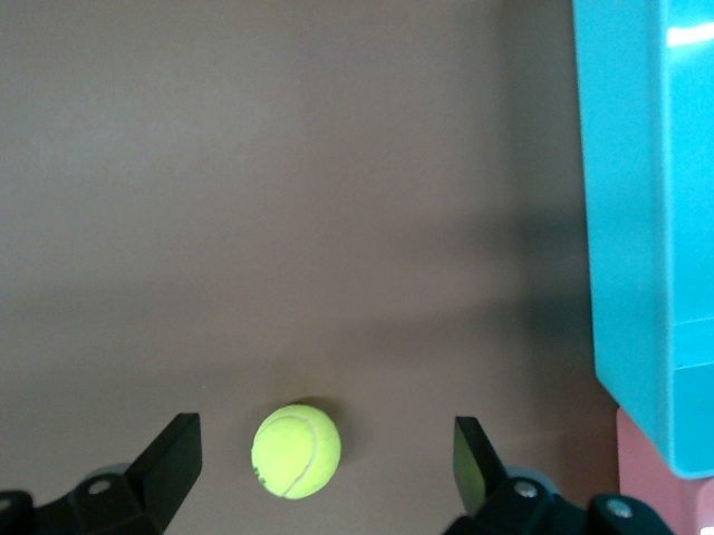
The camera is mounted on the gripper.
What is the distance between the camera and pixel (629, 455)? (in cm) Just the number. 33.8
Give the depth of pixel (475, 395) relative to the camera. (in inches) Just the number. 13.6
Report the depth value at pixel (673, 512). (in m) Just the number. 0.289
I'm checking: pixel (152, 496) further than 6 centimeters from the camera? yes
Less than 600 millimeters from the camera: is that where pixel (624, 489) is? yes
